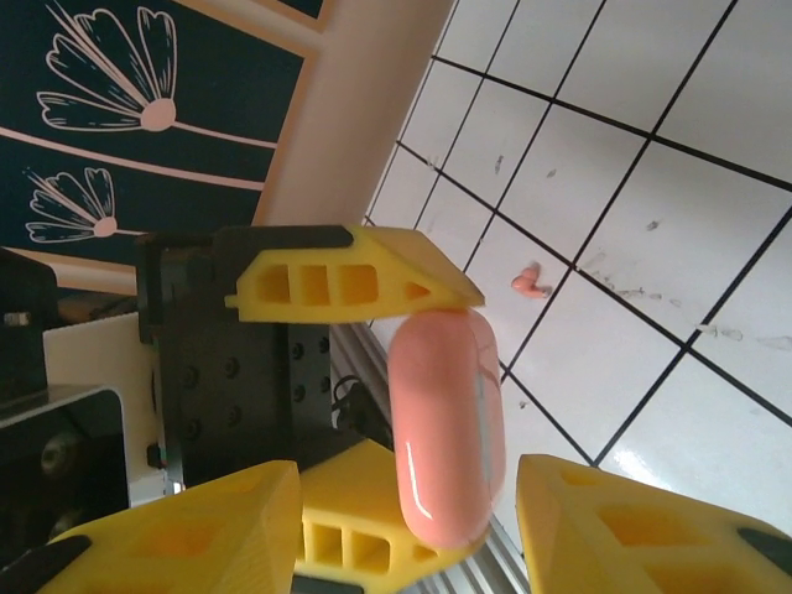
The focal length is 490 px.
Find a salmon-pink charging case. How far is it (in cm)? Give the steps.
Position in the image: (449, 442)
Edges: (438, 310), (457, 546)
Size in pixels = sqrt((457 - 438)^2 + (546 - 310)^2) = 237 px
Actual size ≈ 5.6 cm
Distance = focal length * actual size / size in pixels = 490 * 5.6 / 237 = 11.6 cm
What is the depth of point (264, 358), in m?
0.168
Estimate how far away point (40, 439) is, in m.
0.099
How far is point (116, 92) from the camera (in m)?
0.507
